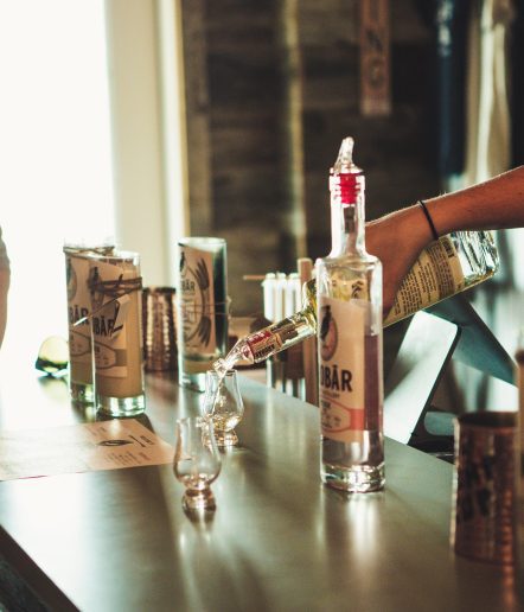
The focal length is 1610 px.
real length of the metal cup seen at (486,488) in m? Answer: approximately 0.12 m
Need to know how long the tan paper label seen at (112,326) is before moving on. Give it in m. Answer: approximately 0.14 m
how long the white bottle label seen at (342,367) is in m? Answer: approximately 0.13 m
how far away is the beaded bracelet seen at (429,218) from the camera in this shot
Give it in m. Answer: approximately 1.80 m
